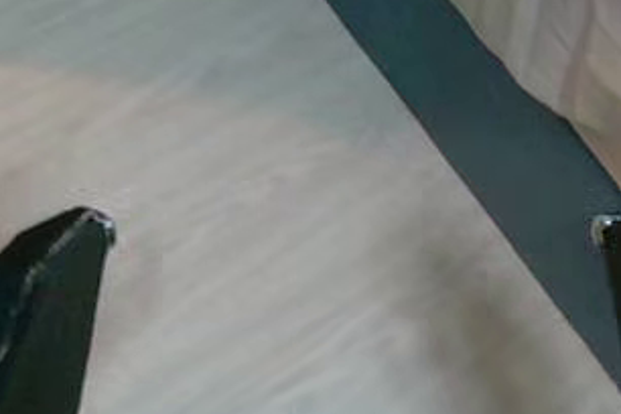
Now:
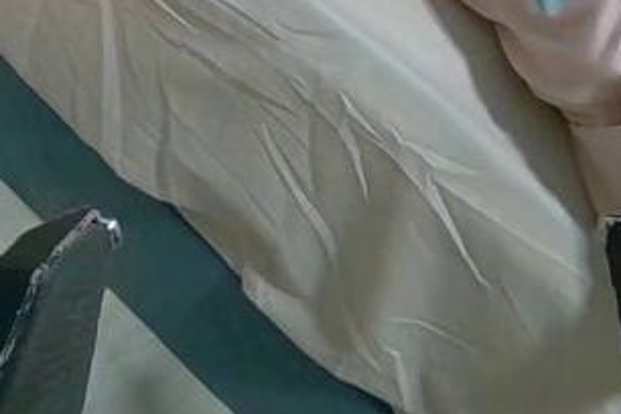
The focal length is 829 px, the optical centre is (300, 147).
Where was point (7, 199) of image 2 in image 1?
[384, 92]
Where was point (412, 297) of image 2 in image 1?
out of view
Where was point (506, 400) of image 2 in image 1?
out of view
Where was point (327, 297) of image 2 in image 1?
out of view
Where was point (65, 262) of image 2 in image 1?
on the gripper
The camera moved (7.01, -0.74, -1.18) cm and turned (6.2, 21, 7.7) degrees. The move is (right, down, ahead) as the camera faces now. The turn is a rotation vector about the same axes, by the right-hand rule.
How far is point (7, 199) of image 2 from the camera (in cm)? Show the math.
Match in image 1: (384, 92)
Lens distortion: small
With the camera's turn undone = (384, 92) rotated by (-6.2, -21, -7.7) degrees = (73, 192)
Disparity in x = 73 - 7 = 66 px
Pixels from centre = 73 - 300 = -227 px
Depth = (focal length · move right - pixels from centre · move ahead) / disparity = (829 · 7.01 - (-227) · (-1.18)) / 66 = (5811.29 - 267.86) / 66 = 5543.43 / 66 = 84.0 cm
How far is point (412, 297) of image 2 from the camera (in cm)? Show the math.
Match in image 1: out of view, so can't triangulate
Depth ≈ 54.3 cm
